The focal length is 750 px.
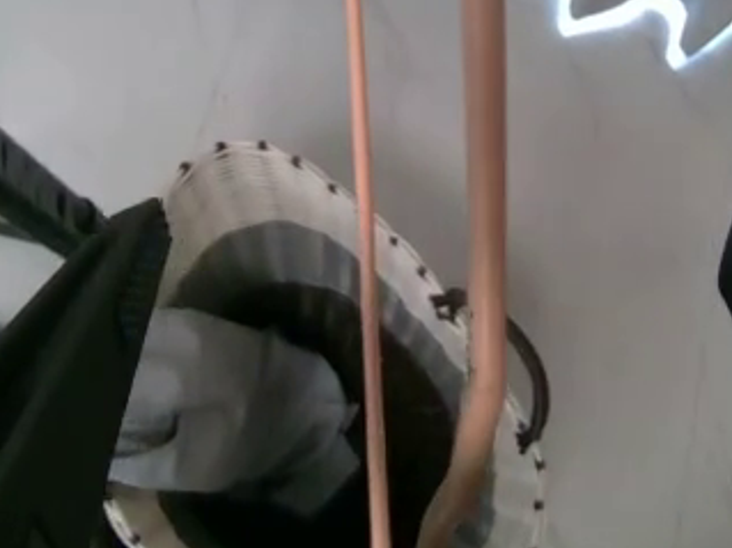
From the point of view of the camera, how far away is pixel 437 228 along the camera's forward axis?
112.9 centimetres

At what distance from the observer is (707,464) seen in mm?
1085

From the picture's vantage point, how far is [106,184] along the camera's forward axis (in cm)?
109.8

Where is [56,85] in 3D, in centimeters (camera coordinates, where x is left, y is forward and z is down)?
(46.9, 112.2, -28.5)

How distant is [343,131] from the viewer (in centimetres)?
113.4

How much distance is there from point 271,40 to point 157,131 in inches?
9.06

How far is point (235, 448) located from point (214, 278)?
0.187m

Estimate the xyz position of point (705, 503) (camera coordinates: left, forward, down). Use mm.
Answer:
(-494, 1075, 334)

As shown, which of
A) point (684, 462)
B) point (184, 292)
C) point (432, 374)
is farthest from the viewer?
point (684, 462)

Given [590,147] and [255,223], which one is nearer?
[255,223]

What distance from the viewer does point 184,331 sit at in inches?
25.42

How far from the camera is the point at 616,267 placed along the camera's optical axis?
1139 millimetres

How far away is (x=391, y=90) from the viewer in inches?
45.65

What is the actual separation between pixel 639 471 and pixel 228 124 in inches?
31.40

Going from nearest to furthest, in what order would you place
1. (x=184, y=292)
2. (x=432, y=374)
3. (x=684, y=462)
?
(x=184, y=292)
(x=432, y=374)
(x=684, y=462)

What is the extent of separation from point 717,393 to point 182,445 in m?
0.842

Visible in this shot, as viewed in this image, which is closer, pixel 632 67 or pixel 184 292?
pixel 184 292

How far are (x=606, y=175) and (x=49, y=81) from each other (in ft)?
2.862

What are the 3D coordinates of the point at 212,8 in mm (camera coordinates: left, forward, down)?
(244, 1163, -421)

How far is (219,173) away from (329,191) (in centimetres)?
11.0

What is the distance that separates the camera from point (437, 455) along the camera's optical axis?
0.918 metres

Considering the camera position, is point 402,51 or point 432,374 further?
point 402,51

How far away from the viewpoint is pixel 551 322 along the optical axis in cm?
111.7
